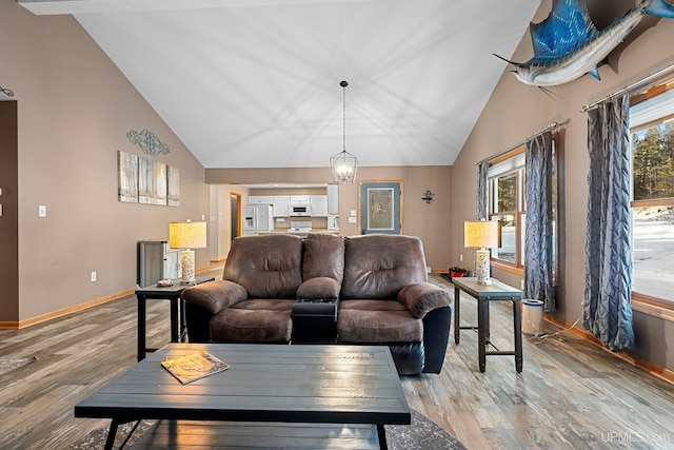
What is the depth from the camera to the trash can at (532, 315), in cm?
324.4
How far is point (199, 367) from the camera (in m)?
1.518
